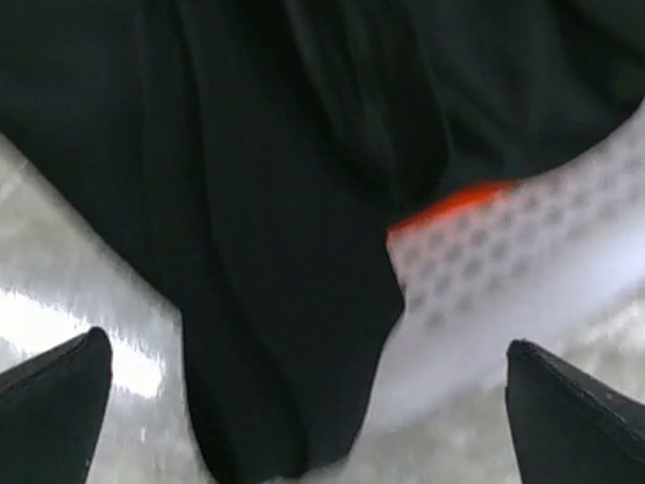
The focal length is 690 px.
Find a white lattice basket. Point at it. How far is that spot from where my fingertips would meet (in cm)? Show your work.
Where the fingertips would meet: pixel (305, 353), depth ≈ 14.9 cm
White lattice basket: pixel (525, 265), depth ≈ 20.2 cm
Ahead = object depth - fingertip depth = 20.2 - 14.9 = 5.3 cm
Right of the fingertips ≈ 6.2 cm
Down from the fingertips ≈ -1.9 cm
Distance = √(ahead² + right² + down²) = √(5.3² + 6.2² + (-1.9)²) = 8.4 cm
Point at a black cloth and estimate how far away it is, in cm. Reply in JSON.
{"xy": [255, 50], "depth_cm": 17.8}
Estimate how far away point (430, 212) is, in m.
0.211
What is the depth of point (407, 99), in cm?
18.4
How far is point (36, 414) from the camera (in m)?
0.114
